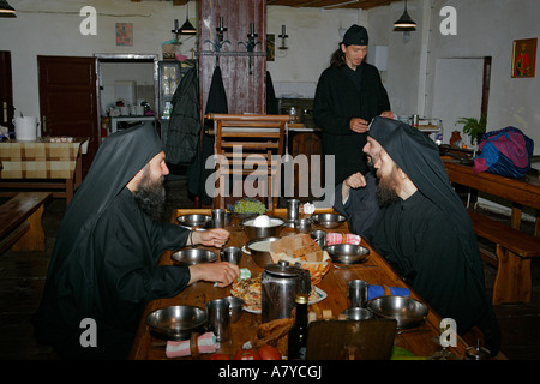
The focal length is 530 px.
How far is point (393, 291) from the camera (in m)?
2.289
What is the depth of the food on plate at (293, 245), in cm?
262.1
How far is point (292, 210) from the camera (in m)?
3.785
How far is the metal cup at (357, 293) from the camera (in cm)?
218.4
